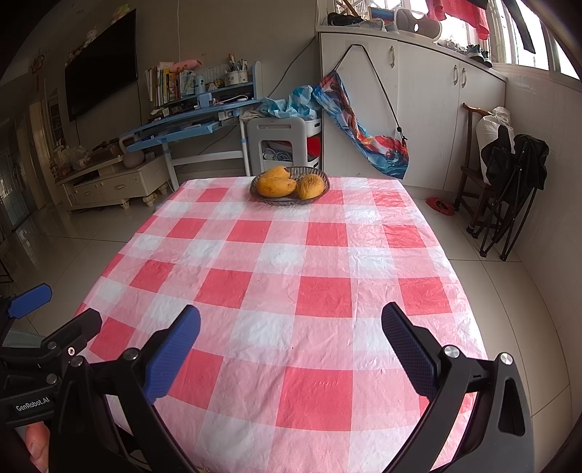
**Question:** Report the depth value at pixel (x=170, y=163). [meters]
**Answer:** About 1.305 meters from the camera.

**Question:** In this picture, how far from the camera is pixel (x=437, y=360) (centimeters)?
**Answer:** Its depth is about 6.0 centimeters.

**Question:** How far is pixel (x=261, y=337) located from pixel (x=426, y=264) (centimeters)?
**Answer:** 21.1 centimeters

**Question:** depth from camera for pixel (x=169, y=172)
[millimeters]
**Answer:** Its depth is about 1342 millimeters.

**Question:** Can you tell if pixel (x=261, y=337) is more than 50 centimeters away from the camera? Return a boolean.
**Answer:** false

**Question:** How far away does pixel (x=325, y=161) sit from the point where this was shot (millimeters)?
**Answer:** Maybe 1177 millimeters.

